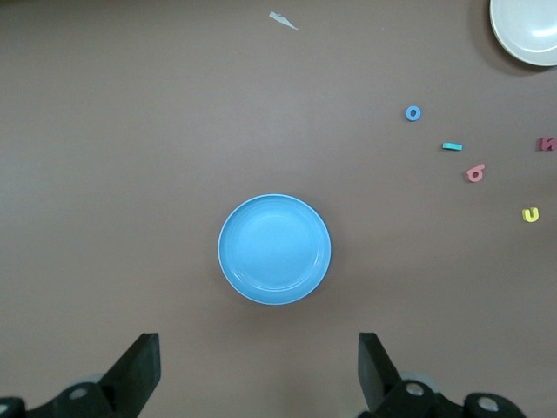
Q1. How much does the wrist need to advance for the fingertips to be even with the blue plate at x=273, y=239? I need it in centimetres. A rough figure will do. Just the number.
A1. 44

